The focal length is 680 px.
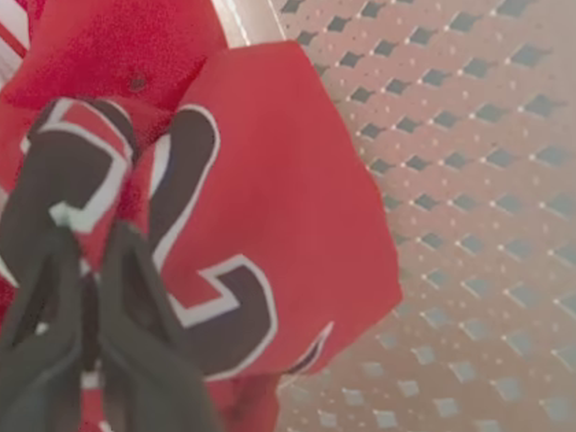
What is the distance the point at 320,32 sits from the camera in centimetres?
26.1

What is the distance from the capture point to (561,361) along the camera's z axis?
21.5cm

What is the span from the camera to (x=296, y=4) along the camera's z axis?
10.28 inches

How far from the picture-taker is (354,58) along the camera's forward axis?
10.14 inches

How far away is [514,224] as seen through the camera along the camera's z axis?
8.82 inches

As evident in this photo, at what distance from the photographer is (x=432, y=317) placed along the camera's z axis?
0.849ft

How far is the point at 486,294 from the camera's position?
23.8cm

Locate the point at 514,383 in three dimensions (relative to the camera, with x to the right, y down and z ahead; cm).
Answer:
(6.5, 5.0, 22.6)

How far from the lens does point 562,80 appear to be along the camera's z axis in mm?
198

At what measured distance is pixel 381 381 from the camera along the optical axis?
26.3 cm

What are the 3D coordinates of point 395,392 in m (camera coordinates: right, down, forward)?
(0.036, 0.062, 0.256)
